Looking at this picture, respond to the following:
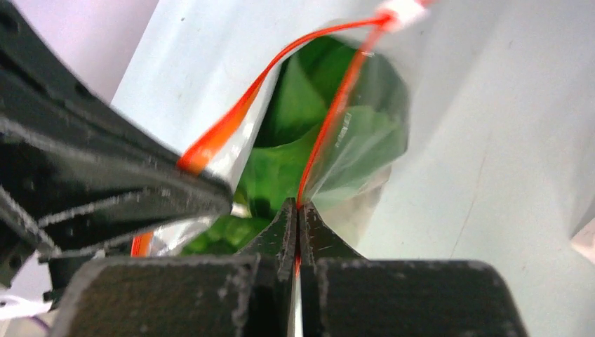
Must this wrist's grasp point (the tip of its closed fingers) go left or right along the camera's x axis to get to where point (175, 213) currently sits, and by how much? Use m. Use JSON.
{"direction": "left", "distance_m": 0.061}

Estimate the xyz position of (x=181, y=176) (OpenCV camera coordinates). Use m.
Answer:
(-0.054, 0.003, 0.137)

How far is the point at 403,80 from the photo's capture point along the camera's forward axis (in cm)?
40.1

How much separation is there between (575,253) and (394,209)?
0.598 feet

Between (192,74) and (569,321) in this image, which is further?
(192,74)

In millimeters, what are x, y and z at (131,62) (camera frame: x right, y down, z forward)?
(-346, -221, 615)

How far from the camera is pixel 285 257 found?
0.078 meters

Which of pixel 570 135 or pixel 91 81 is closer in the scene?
pixel 570 135

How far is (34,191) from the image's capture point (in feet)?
0.403

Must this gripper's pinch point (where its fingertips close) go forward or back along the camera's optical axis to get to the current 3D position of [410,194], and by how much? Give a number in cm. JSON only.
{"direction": "forward", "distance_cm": 22.5}

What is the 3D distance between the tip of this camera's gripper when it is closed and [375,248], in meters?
0.263

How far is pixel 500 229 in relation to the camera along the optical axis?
333 millimetres

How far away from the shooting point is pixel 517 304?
12.49 inches

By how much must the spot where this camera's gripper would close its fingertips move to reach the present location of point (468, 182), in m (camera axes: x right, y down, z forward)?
(0.198, -0.002, 0.203)

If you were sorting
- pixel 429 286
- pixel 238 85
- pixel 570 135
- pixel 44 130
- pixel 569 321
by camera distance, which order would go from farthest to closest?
pixel 238 85
pixel 570 135
pixel 569 321
pixel 44 130
pixel 429 286

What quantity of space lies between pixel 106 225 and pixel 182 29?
1.763 feet

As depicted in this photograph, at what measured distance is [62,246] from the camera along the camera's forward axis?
135 mm

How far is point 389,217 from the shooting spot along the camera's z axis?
380mm

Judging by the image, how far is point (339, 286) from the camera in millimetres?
34

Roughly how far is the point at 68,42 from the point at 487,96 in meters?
0.698

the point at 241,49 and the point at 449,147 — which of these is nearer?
the point at 449,147

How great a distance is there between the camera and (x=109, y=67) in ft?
2.056

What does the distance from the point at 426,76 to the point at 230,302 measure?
0.420 meters

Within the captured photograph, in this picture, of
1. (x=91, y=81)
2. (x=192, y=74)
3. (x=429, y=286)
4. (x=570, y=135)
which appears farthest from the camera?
(x=91, y=81)

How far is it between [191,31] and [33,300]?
1.563ft

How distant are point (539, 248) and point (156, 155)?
37.8cm

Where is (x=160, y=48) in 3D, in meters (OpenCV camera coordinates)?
(-0.275, -0.238, 0.589)
